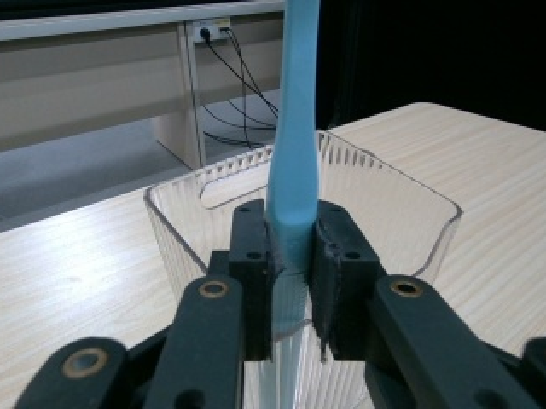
farther from camera: the point at (476, 159) than the light blue plastic stick located at (297, 128)? Answer yes or no. -> Yes
Estimate, in the real 3D scene, the distance from the point at (476, 159) to the point at (447, 321). Use cm. -> Approx. 43.0 cm
Depth order question: does the point at (239, 312) come after the point at (459, 181) going away from the camera? Answer yes or no. -> No
Answer this for the image: the point at (284, 282) closer to the camera than the point at (447, 321)? Answer yes or no. -> No
Need depth of the point at (325, 261) from the camera. Use cm. -> Approx. 8.3 cm
Where along the depth axis is the point at (263, 174), counting from the camera in cm? -> Approx. 20.1 cm
